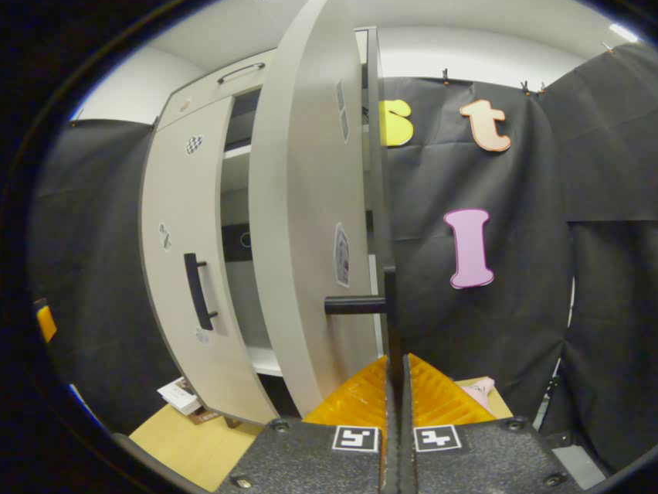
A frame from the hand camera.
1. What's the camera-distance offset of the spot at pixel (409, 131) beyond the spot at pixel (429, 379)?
29.3 inches
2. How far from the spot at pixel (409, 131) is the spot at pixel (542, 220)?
26.3 inches
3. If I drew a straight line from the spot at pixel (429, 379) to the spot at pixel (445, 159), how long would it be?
36.2 inches
